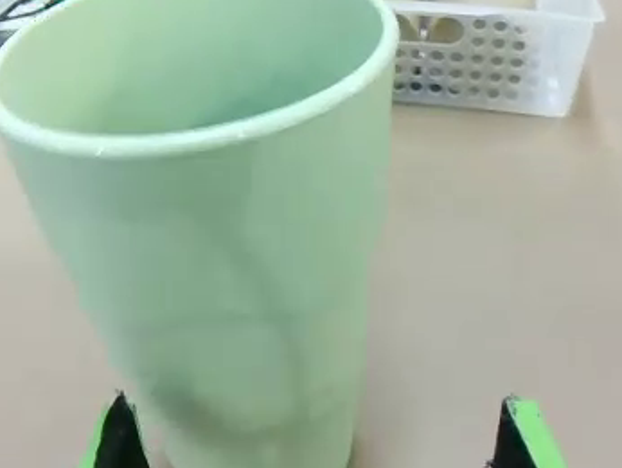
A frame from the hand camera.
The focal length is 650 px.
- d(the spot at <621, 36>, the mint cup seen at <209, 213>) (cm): 47.7
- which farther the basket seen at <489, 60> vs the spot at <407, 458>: basket seen at <489, 60>
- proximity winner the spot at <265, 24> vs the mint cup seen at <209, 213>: mint cup seen at <209, 213>
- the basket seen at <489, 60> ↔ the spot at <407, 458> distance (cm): 23.6
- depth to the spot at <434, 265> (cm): 29.6
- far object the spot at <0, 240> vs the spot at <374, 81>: spot at <0, 240>
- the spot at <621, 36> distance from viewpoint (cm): 47.0
